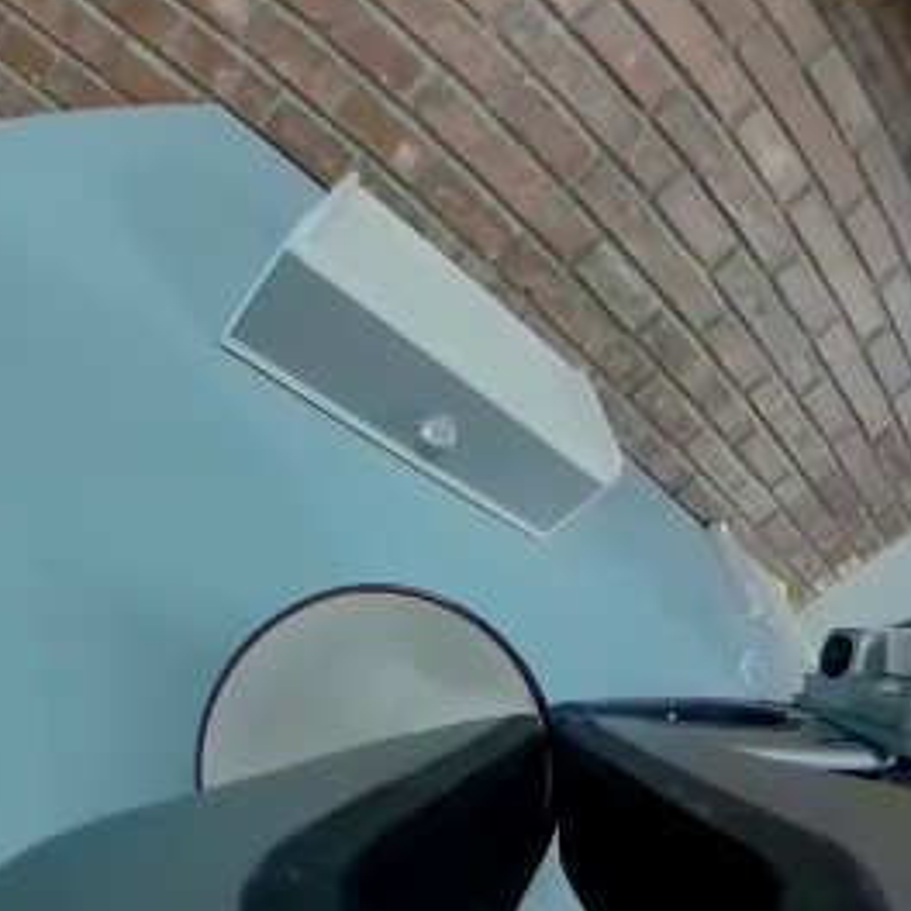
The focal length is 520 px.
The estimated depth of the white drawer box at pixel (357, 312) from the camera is 9.5 inches.
